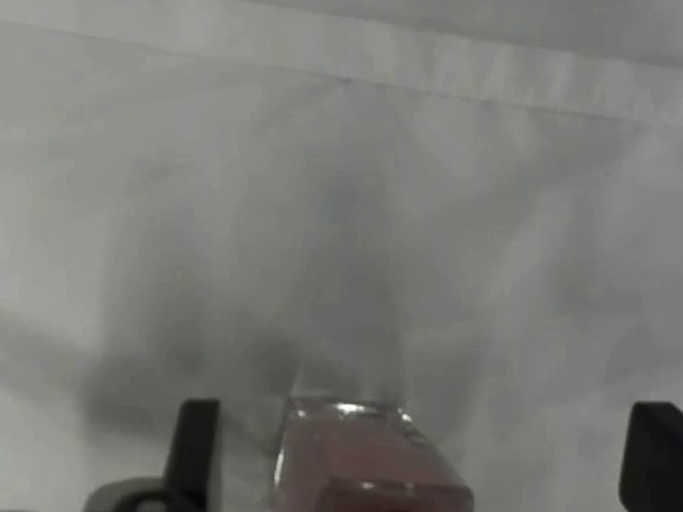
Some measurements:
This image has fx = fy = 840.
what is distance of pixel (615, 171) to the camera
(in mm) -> 185mm
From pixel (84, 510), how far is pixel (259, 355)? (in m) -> 0.049m
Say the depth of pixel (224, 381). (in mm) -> 175mm
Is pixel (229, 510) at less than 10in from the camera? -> Yes
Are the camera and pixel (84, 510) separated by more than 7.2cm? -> Yes
